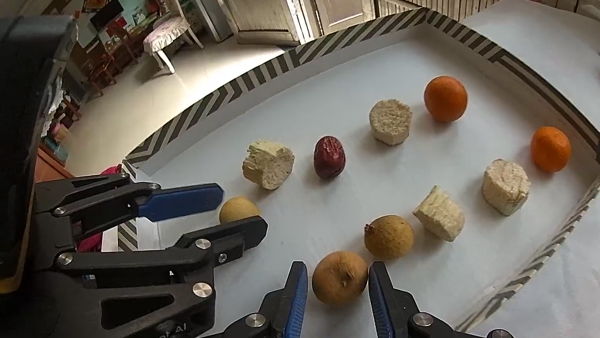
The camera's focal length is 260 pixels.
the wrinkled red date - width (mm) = 19
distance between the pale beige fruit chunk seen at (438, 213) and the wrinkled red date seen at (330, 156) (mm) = 71
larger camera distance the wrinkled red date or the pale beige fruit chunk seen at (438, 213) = wrinkled red date
